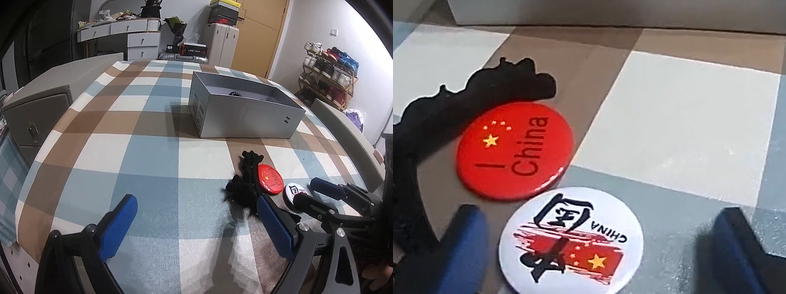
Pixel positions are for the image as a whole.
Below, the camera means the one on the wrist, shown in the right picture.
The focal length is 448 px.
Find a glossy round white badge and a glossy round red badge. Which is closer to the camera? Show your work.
Glossy round white badge: at (570, 258), depth ≈ 12.0 cm
Glossy round red badge: at (517, 157), depth ≈ 15.1 cm
Compare the depths: 12.0 < 15.1
Closer to the camera: glossy round white badge
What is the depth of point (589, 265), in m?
0.12
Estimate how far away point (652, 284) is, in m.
0.12
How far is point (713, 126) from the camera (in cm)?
15.6
